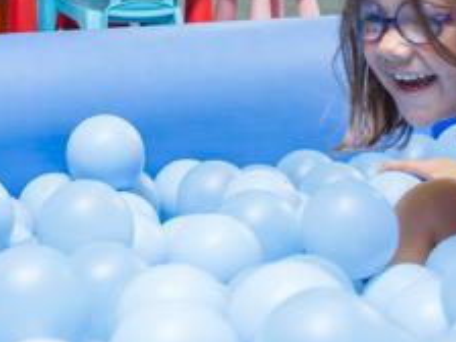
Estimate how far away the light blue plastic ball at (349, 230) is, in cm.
108.9
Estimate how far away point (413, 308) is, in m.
0.948
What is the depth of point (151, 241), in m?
1.203
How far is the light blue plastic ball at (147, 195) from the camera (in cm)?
147.5
